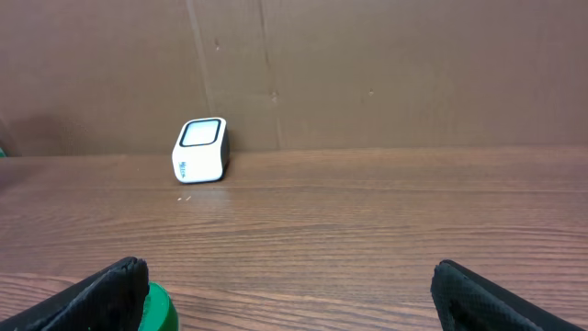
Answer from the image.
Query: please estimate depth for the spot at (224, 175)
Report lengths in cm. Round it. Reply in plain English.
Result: From where the picture was taken, the spot at (224, 175) is about 57 centimeters away.
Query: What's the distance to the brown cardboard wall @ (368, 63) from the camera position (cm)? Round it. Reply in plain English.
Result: Relative to the camera, the brown cardboard wall @ (368, 63) sits at a depth of 54 centimeters.
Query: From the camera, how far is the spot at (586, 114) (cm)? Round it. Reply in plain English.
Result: The spot at (586, 114) sits 51 centimeters from the camera.
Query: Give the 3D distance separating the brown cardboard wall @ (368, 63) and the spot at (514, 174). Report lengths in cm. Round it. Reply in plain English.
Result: The distance from the brown cardboard wall @ (368, 63) to the spot at (514, 174) is 30 centimeters.
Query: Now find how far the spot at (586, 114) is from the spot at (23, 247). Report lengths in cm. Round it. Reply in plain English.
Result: Taking depth into account, the spot at (23, 247) and the spot at (586, 114) are 92 centimeters apart.
